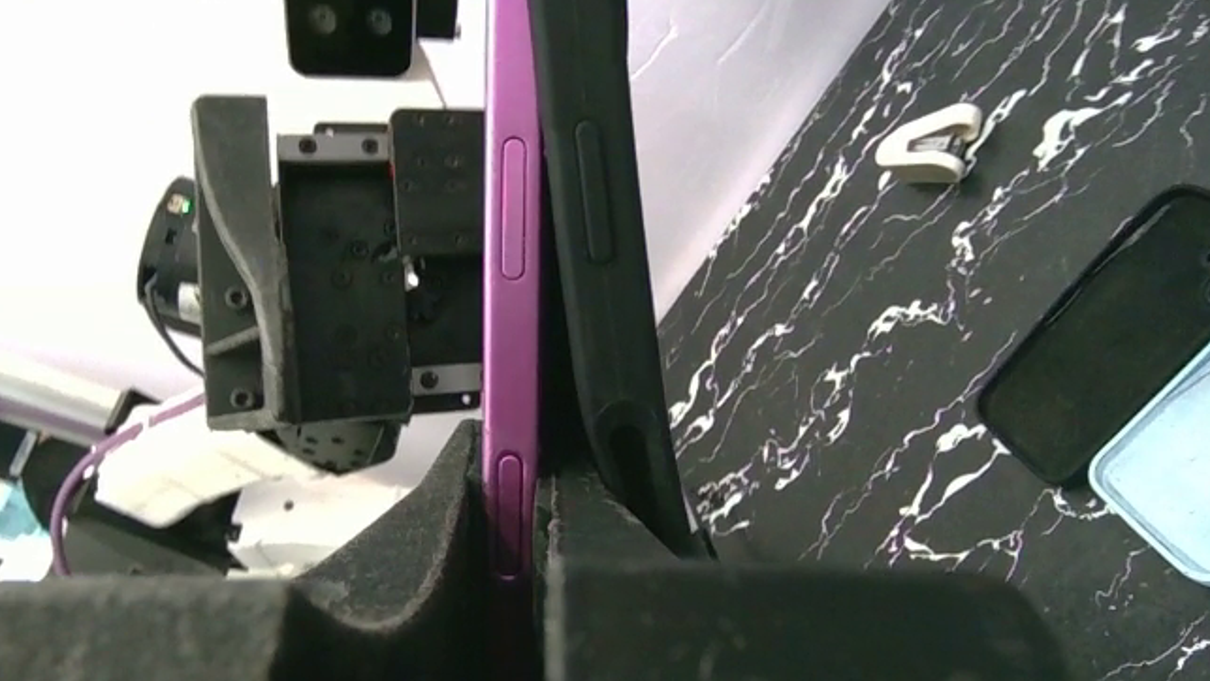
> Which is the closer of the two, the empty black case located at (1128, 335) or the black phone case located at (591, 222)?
the black phone case
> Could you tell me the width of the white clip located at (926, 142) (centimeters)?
5.9 centimeters
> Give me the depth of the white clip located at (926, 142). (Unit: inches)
21.4 inches
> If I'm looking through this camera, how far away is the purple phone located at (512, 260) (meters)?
0.104 meters
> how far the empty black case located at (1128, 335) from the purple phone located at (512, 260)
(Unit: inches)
15.9 inches
